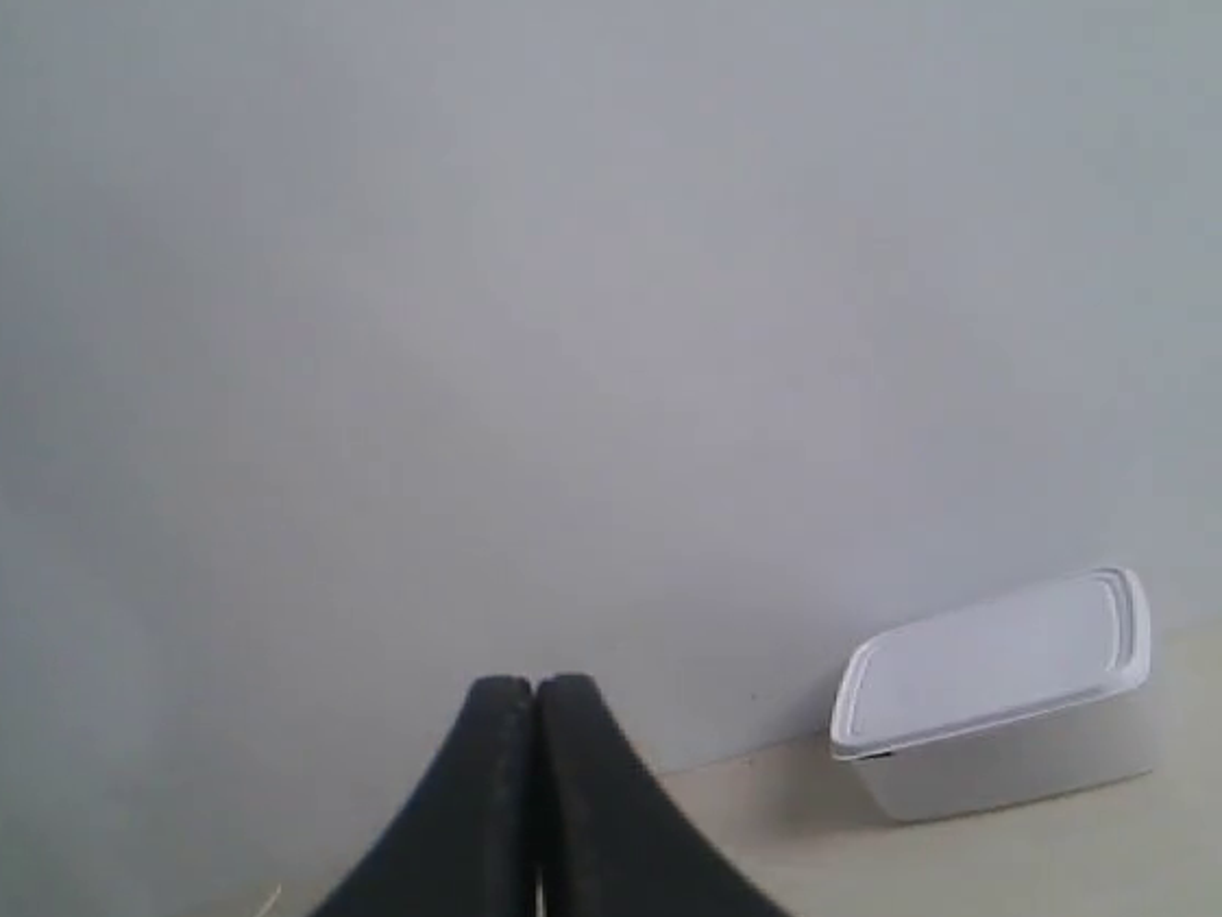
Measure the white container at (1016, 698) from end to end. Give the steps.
Actual span ≈ 18.3 cm
Edges: (830, 744), (1149, 664)
Apparent span = √((1149 − 830)² + (744 − 664)²) = 329 px
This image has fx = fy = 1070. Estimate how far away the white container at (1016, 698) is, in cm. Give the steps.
Distance = focal length × actual span / apparent span = 1070 × 18.3 / 329 = 59.5 cm
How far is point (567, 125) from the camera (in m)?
0.693
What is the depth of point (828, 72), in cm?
62.2
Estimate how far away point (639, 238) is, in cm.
70.7
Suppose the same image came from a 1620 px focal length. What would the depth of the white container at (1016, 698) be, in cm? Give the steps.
Distance = focal length × actual span / apparent span = 1620 × 18.3 / 329 = 90.1 cm
